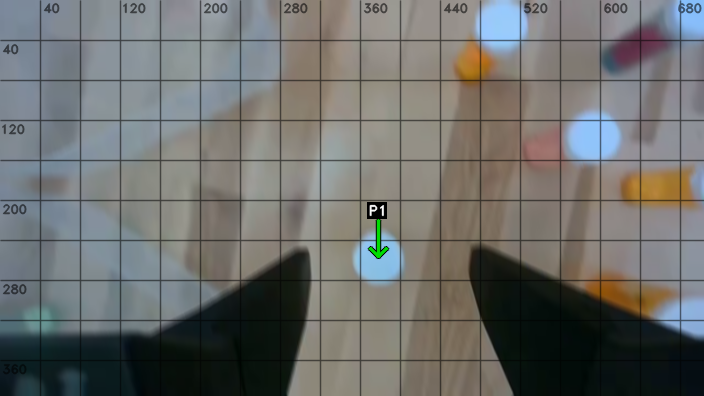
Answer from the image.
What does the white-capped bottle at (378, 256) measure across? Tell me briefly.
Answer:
About 1.0 inches across.
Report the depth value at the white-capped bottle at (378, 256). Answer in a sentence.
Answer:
Its depth is about 7.0 inches.
